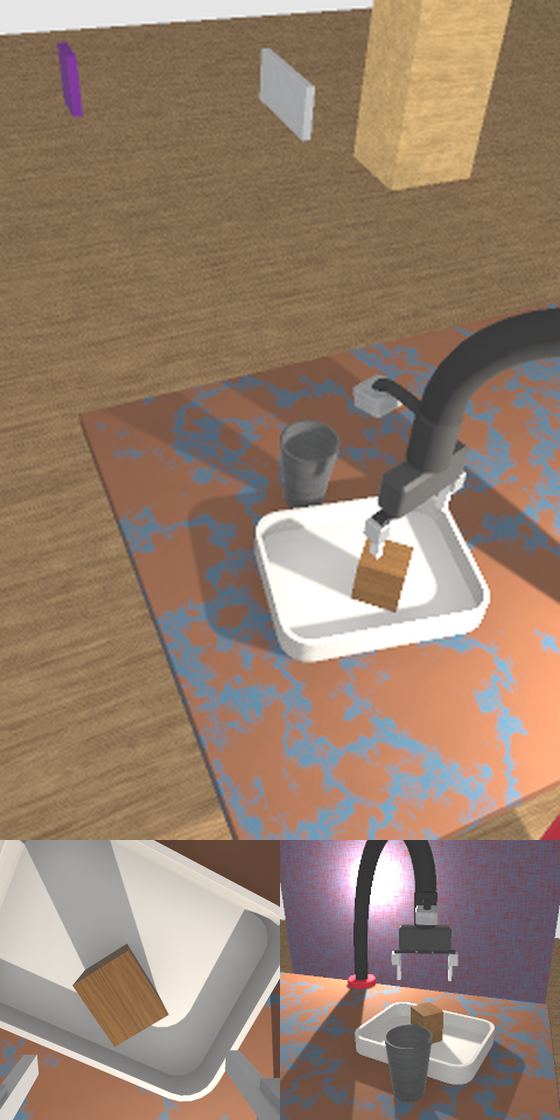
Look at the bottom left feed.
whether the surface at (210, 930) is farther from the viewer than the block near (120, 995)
Yes.
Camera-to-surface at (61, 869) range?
~25.5 cm.
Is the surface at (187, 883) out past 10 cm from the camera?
Yes.
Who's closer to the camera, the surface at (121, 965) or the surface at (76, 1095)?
The surface at (121, 965).
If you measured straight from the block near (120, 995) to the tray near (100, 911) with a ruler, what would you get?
~10.0 cm.
